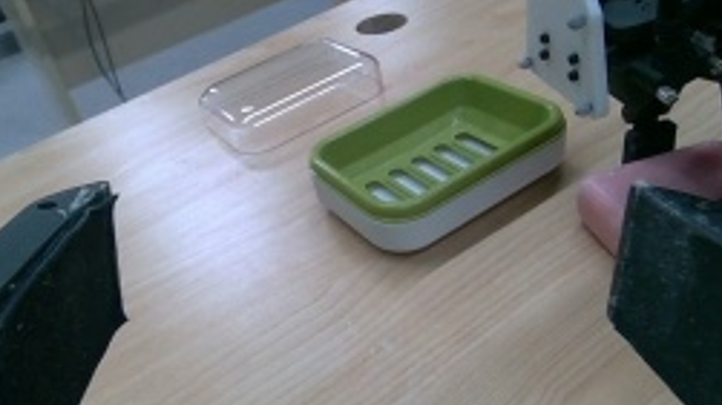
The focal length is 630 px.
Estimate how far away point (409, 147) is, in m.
0.377
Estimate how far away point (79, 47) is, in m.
1.545
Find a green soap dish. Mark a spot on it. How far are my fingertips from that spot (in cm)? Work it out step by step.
Where the fingertips would meet: at (358, 218), depth ≈ 11.2 cm
Green soap dish: at (496, 101), depth ≈ 38.0 cm
Forward = object depth - fingertip depth = 38.0 - 11.2 = 26.8 cm
Right of the fingertips ≈ 10.8 cm
Down from the fingertips ≈ -6.6 cm
Straight-line distance = √(forward² + right² + down²) = √(26.8² + 10.8² + (-6.6)²) = 29.6 cm
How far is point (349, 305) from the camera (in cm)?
31.2
